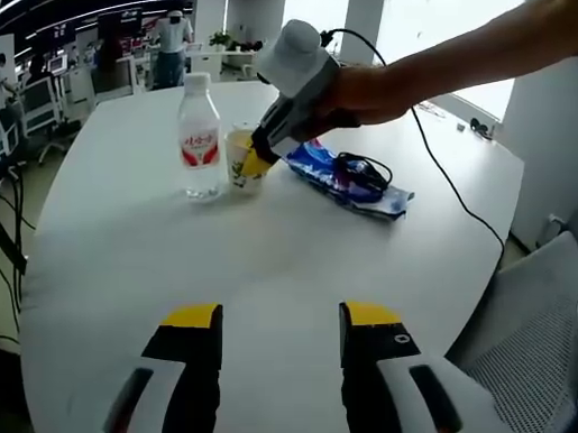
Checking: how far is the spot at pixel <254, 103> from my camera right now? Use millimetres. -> 704 mm
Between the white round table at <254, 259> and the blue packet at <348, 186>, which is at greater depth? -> The blue packet
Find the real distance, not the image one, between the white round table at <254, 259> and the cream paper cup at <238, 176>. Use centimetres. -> 12.4 cm
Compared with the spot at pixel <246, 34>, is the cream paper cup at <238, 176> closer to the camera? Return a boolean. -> True
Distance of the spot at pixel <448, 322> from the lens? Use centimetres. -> 21.4 cm
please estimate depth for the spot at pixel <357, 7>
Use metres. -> 2.132 m
